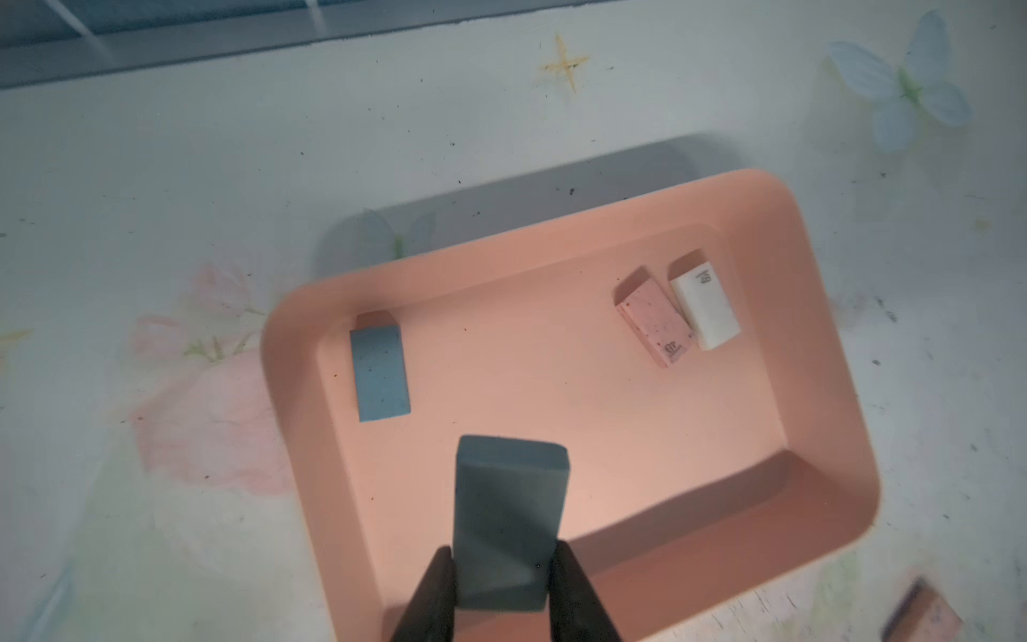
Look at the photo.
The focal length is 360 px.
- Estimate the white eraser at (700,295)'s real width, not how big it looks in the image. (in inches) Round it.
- About 1 inch across.
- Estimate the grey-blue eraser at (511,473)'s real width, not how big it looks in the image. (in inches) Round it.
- About 1 inch across.
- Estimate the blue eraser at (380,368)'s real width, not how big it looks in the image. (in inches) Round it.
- About 1 inch across.
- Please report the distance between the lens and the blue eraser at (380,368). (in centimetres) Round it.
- The blue eraser at (380,368) sits about 18 centimetres away.
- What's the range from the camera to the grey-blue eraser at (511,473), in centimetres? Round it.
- I'd say 8 centimetres.
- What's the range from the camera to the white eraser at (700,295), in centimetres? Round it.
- The depth is 22 centimetres.
